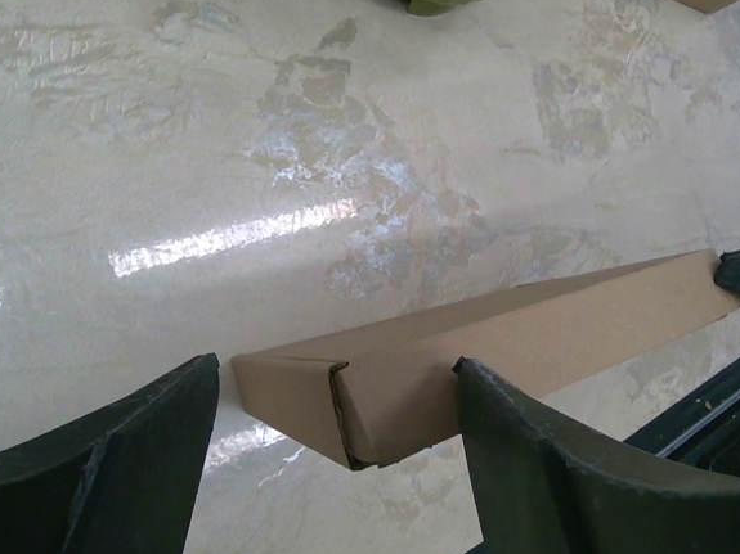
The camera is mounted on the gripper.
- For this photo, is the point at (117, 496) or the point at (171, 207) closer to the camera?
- the point at (117, 496)
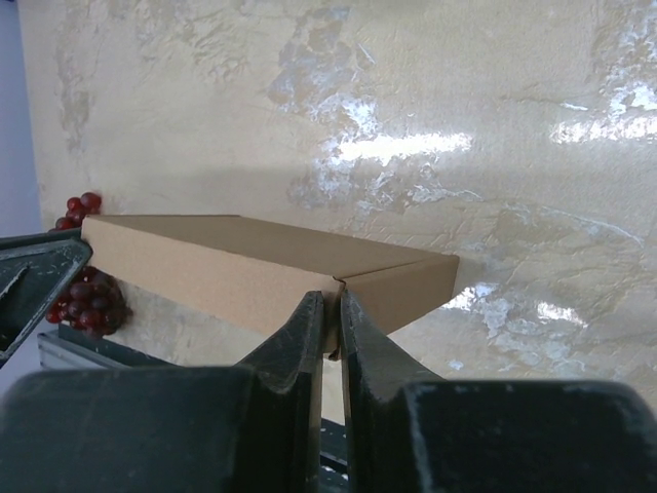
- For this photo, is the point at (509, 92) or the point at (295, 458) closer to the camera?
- the point at (295, 458)
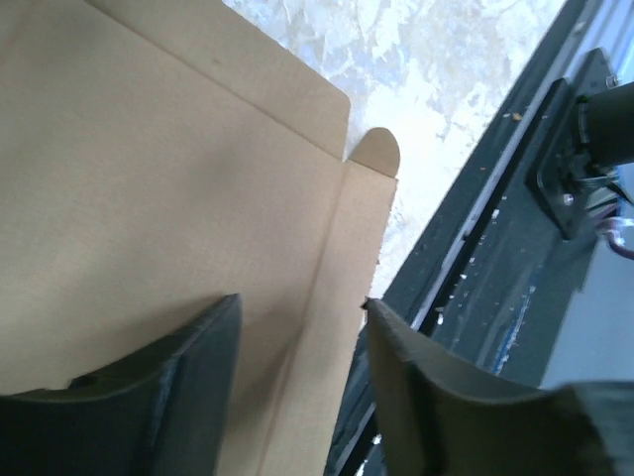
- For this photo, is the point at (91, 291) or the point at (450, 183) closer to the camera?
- the point at (91, 291)
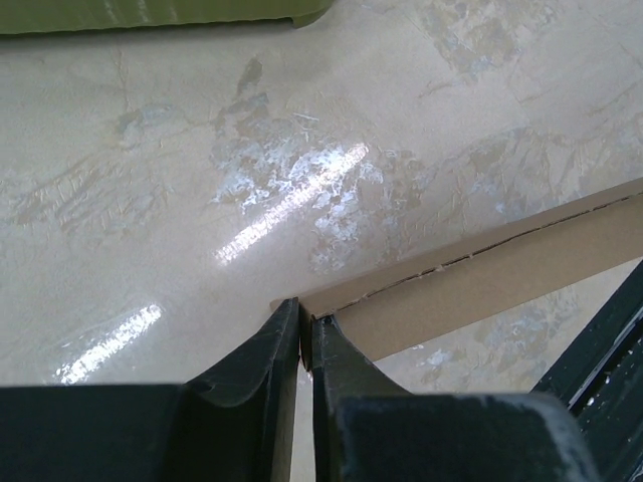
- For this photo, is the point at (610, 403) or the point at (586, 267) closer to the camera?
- the point at (586, 267)
